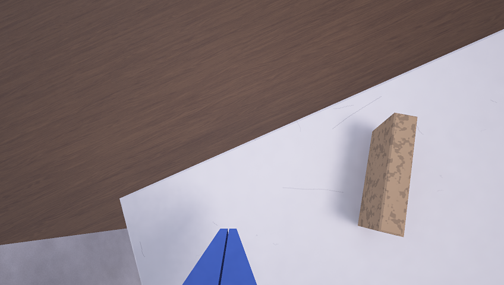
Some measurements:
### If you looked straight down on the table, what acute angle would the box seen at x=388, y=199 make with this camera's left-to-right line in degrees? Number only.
75

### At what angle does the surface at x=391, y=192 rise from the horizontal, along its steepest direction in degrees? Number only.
0

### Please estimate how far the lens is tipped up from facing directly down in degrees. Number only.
16

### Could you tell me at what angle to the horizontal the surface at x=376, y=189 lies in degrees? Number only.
90

